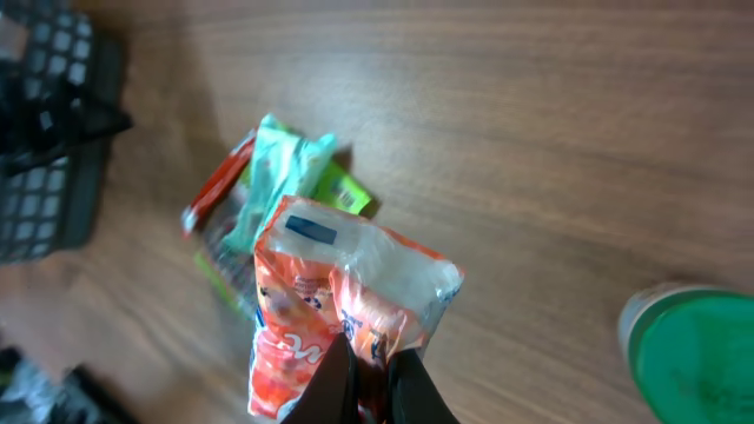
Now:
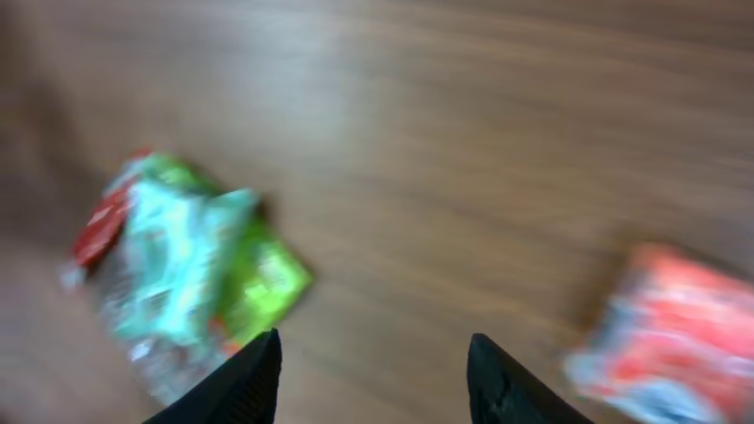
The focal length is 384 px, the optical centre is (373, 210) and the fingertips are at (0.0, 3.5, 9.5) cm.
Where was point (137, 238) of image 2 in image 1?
[254, 166]
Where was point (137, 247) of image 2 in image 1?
[253, 173]
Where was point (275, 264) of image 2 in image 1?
[346, 189]
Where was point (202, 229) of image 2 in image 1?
[297, 159]
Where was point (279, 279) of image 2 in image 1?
[349, 200]
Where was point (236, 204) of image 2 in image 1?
[322, 142]
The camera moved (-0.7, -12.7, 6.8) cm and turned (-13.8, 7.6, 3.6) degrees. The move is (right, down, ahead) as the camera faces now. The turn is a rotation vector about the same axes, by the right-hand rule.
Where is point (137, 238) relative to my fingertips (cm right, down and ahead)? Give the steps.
Same point in image 1: (254, 166)
Lens distortion: small
With the camera's turn undone = (254, 166) rotated by (13.8, -7.6, -3.6) degrees = (180, 73)
Parallax in y = 73 − 238 = -165 px
Pixels from centre = 73 − 210 = -137 px
Depth = (focal length × move down − pixels from centre × move ahead) ÷ parallax = (384 × (-12.7) − (-137) × 6.8) ÷ (-165) = (-4876.8 − (-931.6)) ÷ (-165) = -3945.2 ÷ (-165) = 23.9 cm
Right of the camera ≈ -14.9 cm
Down from the camera ≈ 1.7 cm
Offset = (right, down, depth) − fingertips = (-14.9, 1.7, 23.9) − (0.0, 3.5, 9.5) = (-14.9, -1.8, 14.4) cm
Between the fingers? no
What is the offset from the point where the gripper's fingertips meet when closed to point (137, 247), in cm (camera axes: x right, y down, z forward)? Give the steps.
Same point in image 1: (253, 173)
Lens distortion: small
With the camera's turn undone = (253, 173) rotated by (13.8, -7.6, -3.6) degrees = (180, 81)
Parallax in y = 81 − 247 = -166 px
Pixels from centre = 81 − 210 = -129 px
Depth = (focal length × move down − pixels from centre × move ahead) ÷ parallax = (384 × (-12.7) − (-129) × 6.8) ÷ (-166) = (-4876.8 − (-877.2)) ÷ (-166) = -3999.6 ÷ (-166) = 24.1 cm
Right of the camera ≈ -15.0 cm
Down from the camera ≈ 2.4 cm
Offset = (right, down, depth) − fingertips = (-15.0, 2.4, 24.1) − (0.0, 3.5, 9.5) = (-15.0, -1.1, 14.6) cm
Between the fingers? no
